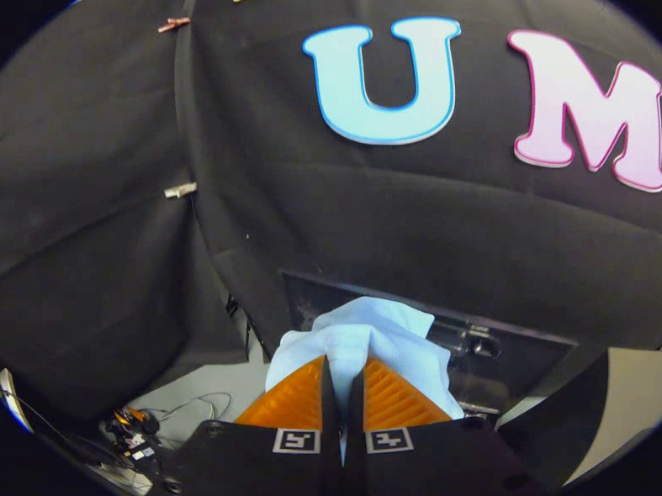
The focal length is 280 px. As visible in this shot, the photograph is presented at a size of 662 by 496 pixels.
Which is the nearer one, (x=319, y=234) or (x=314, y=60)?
(x=314, y=60)

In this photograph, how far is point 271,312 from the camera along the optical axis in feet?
3.564

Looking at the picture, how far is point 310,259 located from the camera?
2.684ft

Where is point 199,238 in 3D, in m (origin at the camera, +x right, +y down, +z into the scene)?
(-0.498, -0.040, 0.964)

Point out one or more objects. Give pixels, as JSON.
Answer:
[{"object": "pale blue cloth", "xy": [372, 342]}, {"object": "dark machine panel", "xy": [515, 350]}]

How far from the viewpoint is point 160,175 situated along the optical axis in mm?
770

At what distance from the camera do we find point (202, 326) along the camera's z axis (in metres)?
1.144

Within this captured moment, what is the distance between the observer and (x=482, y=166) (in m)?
0.442

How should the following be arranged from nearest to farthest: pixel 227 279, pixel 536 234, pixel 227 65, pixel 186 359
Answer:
pixel 536 234, pixel 227 65, pixel 227 279, pixel 186 359

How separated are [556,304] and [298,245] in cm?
73.0

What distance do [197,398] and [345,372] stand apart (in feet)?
4.746

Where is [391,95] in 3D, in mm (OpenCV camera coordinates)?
(115, -344, 453)

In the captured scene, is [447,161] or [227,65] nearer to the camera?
[447,161]

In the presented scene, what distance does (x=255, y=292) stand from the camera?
104.4 cm

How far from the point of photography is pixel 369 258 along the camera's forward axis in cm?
70.2

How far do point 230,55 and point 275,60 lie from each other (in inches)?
7.49

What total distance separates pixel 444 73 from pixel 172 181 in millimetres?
870

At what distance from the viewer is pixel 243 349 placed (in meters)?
1.271
